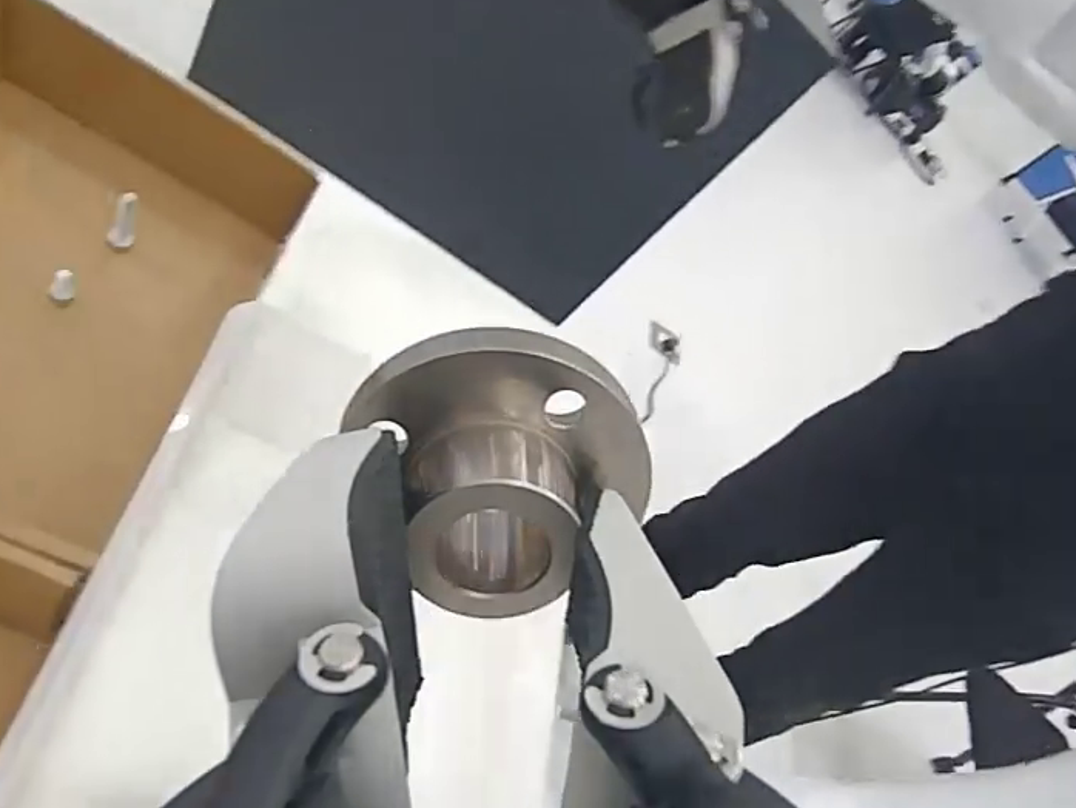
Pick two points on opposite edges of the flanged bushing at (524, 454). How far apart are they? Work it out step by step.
Actual size ~ 4.1 cm
Edge pixels: (409, 508), (631, 405)
Size in pixels = sqrt((631 - 409)**2 + (508 - 405)**2) = 245 px
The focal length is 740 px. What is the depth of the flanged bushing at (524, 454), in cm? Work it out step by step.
Depth = focal length * actual size / size in pixels = 740 * 4.1 / 245 = 12.4 cm
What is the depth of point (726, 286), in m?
2.62
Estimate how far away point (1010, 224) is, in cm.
636.4
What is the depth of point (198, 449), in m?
0.43
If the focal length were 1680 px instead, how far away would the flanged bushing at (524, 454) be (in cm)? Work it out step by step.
Depth = focal length * actual size / size in pixels = 1680 * 4.1 / 245 = 28.1 cm
